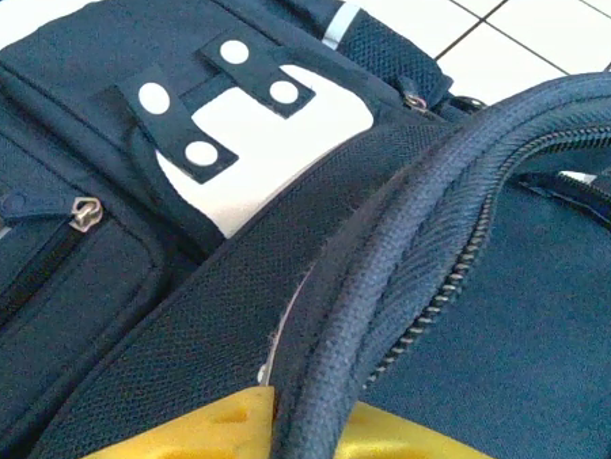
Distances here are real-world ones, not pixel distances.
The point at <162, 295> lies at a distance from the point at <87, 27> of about six inches.
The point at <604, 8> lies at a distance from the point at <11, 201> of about twenty inches.
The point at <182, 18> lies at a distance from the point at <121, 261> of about six inches.
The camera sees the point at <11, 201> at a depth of eight inches.
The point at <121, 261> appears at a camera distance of eight inches.
